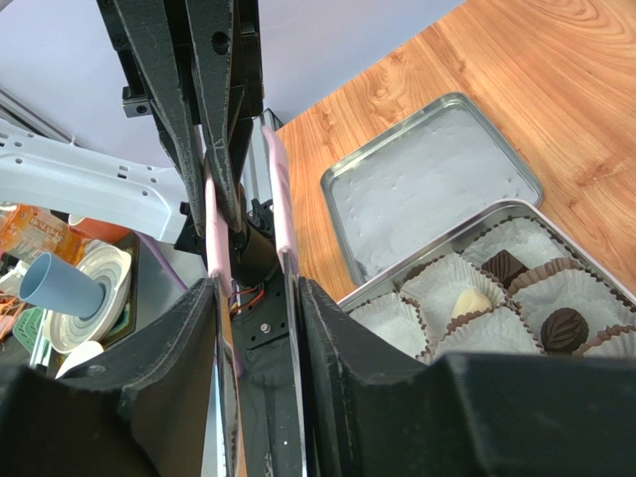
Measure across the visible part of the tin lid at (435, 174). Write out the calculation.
Actual size ~ 19.2 cm
Opposite edges: (332, 222), (507, 142)
Apparent size = sqrt((507 - 332)**2 + (222 - 142)**2) = 192 px
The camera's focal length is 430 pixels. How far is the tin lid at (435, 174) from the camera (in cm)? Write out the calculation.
Distance = focal length * actual size / apparent size = 430 * 19.2 / 192 = 43.0 cm
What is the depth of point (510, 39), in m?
0.472
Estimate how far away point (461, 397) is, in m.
0.032
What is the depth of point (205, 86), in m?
0.185
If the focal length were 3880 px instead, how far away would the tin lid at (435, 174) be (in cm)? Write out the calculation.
Distance = focal length * actual size / apparent size = 3880 * 19.2 / 192 = 388.0 cm
